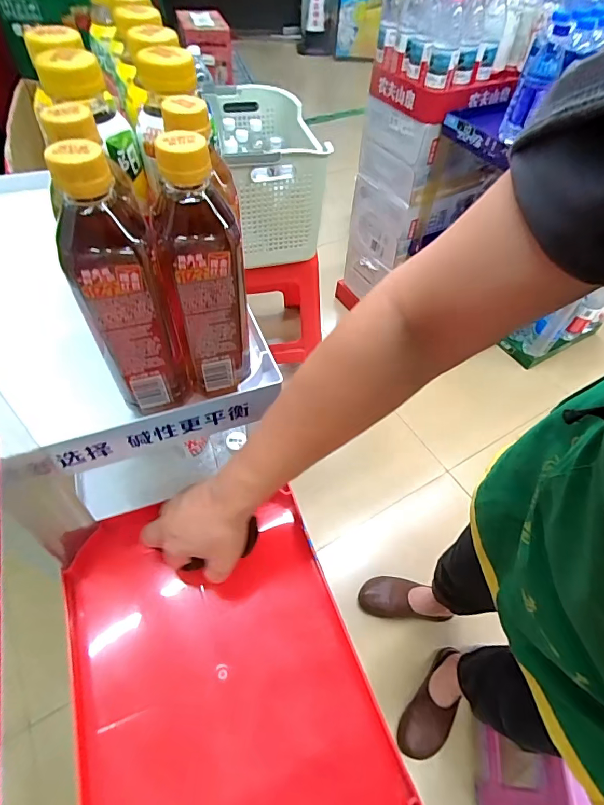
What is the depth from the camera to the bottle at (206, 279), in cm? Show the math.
Opposite edges: (172, 131), (228, 393)
Actual size across the view ≈ 20.0 cm
Size in the image = √((228 − 172)² + (393 − 131)²) = 268 px
Focal length ≈ 420 px
Distance from the camera = focal length × actual size / size in the image = 420 × 20.0 / 268 = 31.3 cm
